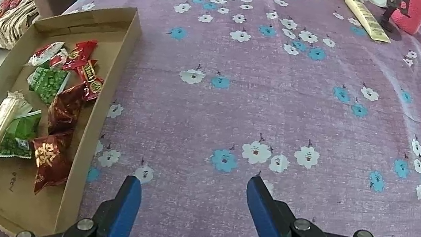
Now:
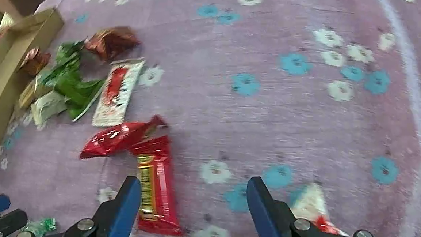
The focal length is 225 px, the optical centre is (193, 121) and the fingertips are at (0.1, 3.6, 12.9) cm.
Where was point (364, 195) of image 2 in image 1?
out of view
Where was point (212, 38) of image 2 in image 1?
[352, 130]
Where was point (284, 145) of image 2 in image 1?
[394, 231]
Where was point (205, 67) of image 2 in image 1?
[352, 159]
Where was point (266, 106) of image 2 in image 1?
[387, 201]
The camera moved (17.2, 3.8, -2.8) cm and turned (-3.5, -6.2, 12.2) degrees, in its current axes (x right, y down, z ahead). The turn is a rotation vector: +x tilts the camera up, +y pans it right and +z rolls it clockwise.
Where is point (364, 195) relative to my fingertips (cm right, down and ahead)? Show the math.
Match in image 1: out of view, so can't triangulate
Estimated depth ~ 11.2 cm
Right of the camera ~ 11.4 cm
Down from the camera ~ 4.9 cm
From the fingertips = (right, down, depth) - fingertips = (11.4, 4.9, 11.2) - (0.1, 3.6, 12.9) = (11.3, 1.3, -1.7) cm
If I closed now, would that point be between the fingertips? no
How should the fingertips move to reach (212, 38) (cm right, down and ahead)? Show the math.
Match in image 1: (352, 130)
Lens distortion: too large to triangulate
Estimated depth ~ 20.7 cm
Right of the camera ~ 1.8 cm
Down from the camera ~ -8.0 cm
From the fingertips = (right, down, depth) - fingertips = (1.8, -8.0, 20.7) - (0.1, 3.6, 12.9) = (1.7, -11.6, 7.8) cm
If I closed now, would that point be between the fingertips? no
